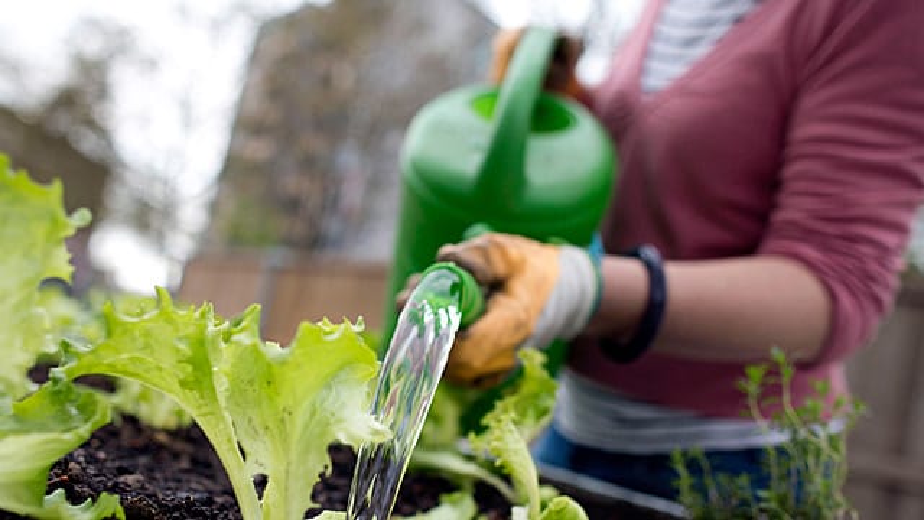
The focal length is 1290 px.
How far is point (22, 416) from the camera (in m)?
0.765
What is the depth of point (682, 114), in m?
1.371
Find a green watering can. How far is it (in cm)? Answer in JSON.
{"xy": [501, 166], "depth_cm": 119.3}
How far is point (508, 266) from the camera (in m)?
1.080
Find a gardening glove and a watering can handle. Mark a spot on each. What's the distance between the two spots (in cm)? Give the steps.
Gardening glove: at (519, 301), depth: about 108.1 cm
Watering can handle: at (516, 116), depth: about 117.9 cm
Gap across the image: about 16.5 cm
Depth gap = 117.9 - 108.1 = 9.8 cm
Total distance = sqrt(gap across the image^2 + depth gap^2) = sqrt(16.5^2 + 9.8^2) = 19.2 cm
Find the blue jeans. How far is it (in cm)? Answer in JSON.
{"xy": [643, 464], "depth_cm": 142.9}
